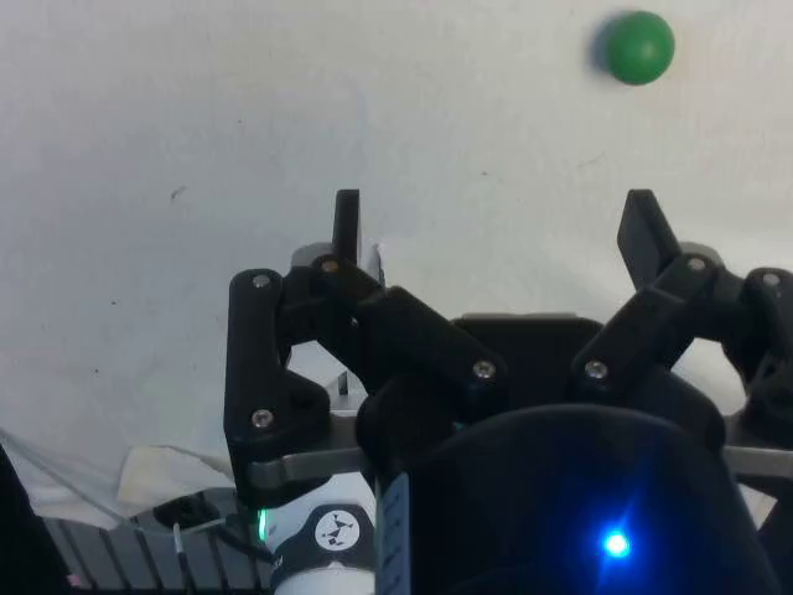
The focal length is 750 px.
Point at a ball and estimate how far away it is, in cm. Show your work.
Position in the image: (641, 47)
Endpoints: (606, 48), (674, 48)
Apparent size = 674 - 606 = 68 px
Physical size ≈ 4.0 cm
Distance from the camera = focal length × physical size / apparent size = 750 × 4.0 / 68 = 44.1 cm
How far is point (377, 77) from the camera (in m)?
0.50
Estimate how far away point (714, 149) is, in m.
0.54
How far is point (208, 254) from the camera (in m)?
0.60
